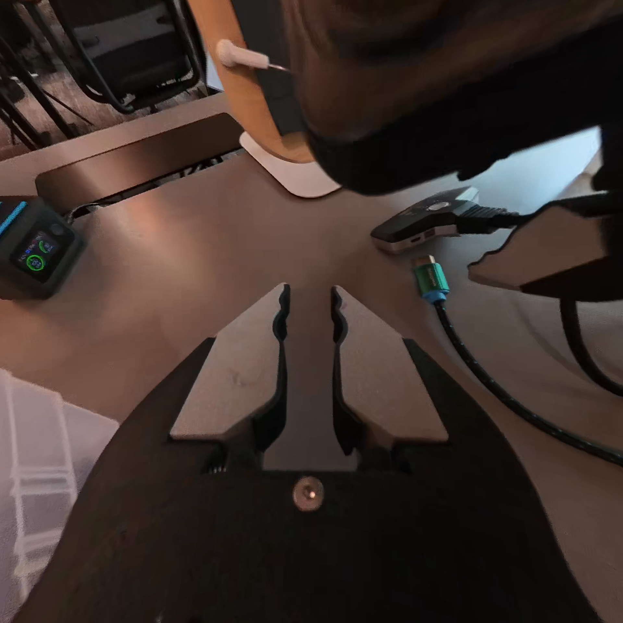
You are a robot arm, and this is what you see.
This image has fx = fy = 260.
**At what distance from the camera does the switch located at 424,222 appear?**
approximately 20.3 cm

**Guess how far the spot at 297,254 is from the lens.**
approximately 23.9 cm

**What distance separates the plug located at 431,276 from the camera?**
approximately 20.1 cm

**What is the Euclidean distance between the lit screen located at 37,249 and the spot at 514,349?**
approximately 37.3 cm

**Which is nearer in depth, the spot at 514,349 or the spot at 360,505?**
the spot at 360,505

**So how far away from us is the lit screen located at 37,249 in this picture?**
approximately 21.0 cm

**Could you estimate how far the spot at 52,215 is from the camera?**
approximately 22.1 cm

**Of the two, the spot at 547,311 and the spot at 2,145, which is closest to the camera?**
the spot at 547,311

